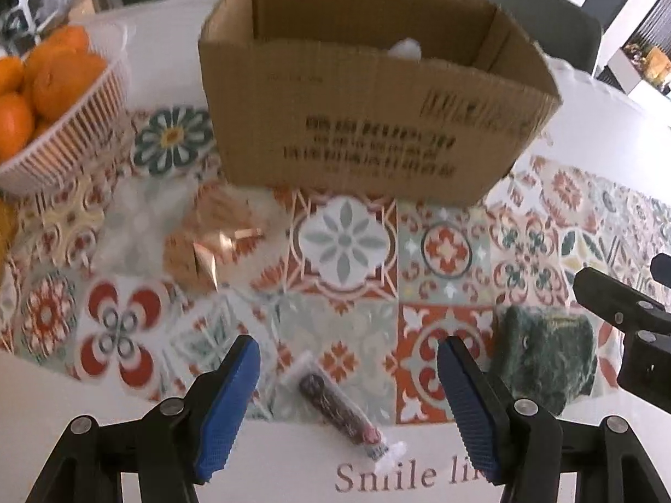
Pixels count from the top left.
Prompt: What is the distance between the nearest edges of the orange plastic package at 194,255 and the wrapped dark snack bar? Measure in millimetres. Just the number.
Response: 78

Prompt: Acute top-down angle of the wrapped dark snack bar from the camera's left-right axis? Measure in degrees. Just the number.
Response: 47

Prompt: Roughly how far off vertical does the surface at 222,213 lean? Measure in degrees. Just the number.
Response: 55

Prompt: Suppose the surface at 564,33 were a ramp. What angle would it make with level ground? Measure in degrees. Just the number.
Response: 57

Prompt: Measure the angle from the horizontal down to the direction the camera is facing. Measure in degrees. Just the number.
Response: 68

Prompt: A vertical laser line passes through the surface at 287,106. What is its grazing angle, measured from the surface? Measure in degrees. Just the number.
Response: 1

